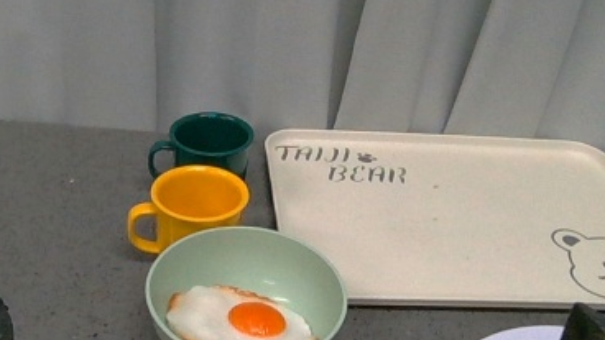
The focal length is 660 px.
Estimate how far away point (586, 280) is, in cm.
55.6
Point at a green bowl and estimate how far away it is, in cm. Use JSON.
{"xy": [245, 253], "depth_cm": 49.4}
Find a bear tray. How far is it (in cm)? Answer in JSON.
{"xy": [484, 219], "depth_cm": 61.9}
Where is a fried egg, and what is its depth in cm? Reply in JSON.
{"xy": [242, 321], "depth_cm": 45.4}
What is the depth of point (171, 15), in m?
0.672
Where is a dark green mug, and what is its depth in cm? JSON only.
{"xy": [207, 140], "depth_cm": 62.0}
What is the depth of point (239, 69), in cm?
69.5
